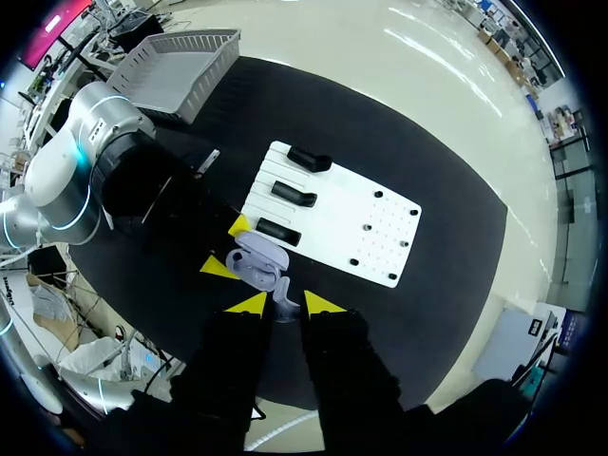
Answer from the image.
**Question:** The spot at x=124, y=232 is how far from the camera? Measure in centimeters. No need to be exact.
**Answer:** Roughly 31 centimeters from the viewpoint.

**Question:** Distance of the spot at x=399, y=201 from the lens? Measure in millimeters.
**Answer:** Estimated at 319 millimeters.

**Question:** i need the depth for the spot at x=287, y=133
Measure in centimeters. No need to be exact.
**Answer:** 33 centimeters from the camera.

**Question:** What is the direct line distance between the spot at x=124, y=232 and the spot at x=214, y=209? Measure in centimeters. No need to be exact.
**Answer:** Around 31 centimeters, point to point.

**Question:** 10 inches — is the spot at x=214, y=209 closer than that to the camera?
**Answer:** Yes.

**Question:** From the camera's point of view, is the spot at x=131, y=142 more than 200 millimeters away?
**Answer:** No.

